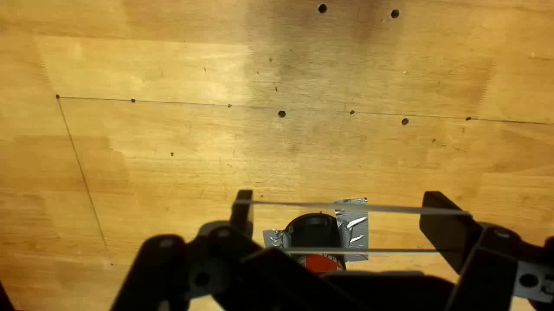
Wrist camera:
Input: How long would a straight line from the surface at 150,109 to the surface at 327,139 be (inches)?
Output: ~9.4in
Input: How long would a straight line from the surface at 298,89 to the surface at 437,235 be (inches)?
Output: ~11.1in
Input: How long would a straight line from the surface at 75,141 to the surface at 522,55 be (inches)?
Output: ~22.9in
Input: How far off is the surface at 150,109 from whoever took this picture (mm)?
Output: ~422mm
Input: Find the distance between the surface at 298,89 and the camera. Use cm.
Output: ~39.6cm
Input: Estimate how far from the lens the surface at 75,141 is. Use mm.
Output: ~454mm
